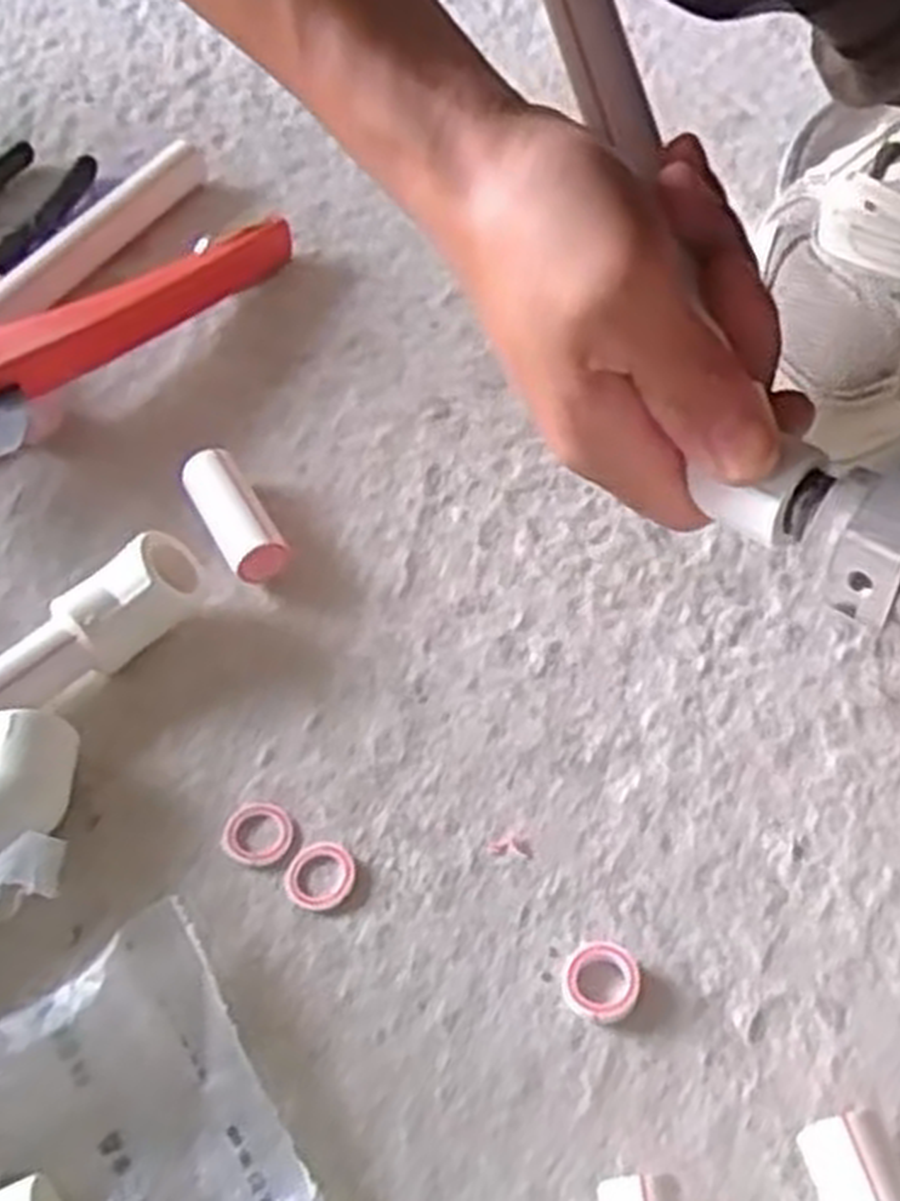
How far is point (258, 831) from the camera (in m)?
0.37
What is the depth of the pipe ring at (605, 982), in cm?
33.7
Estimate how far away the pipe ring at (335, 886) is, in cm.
36.2
